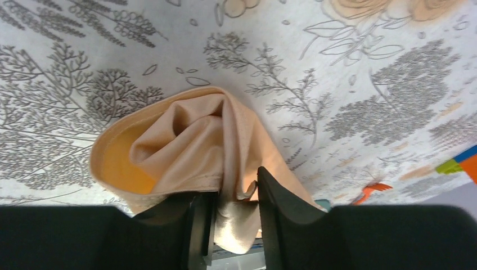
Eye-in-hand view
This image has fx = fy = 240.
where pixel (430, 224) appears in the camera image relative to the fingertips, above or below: below
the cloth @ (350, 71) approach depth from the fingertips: 0.029 meters
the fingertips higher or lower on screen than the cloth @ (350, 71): lower
